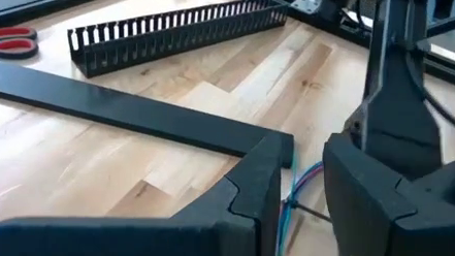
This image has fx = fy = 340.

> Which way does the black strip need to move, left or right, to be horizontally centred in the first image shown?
right
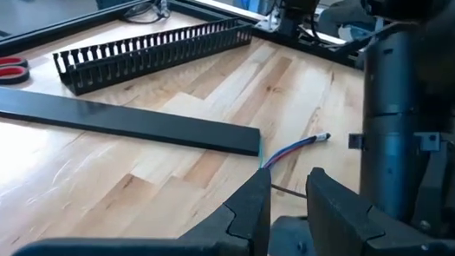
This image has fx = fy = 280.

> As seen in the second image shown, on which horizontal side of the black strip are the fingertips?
right
